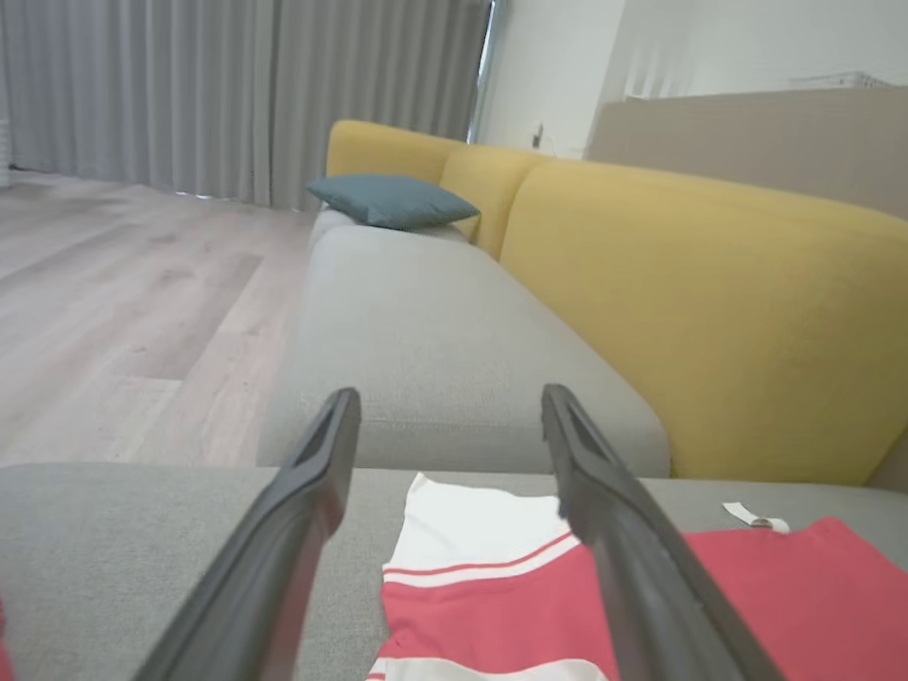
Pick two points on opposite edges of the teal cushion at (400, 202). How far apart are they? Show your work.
Real size ≈ 61.5 cm
Opposite edges: (312, 193), (479, 211)
Size in the image = √((479 - 312)² + (211 - 193)²) = 168 px
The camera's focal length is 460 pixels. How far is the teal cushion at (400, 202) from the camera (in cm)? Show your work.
Distance = focal length × real size / size in the image = 460 × 61.5 / 168 = 168.4 cm
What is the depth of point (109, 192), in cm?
282.2
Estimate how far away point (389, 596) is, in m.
0.275
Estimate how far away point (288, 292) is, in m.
1.810
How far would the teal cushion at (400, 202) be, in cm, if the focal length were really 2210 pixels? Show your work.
Distance = focal length × real size / size in the image = 2210 × 61.5 / 168 = 809.0 cm
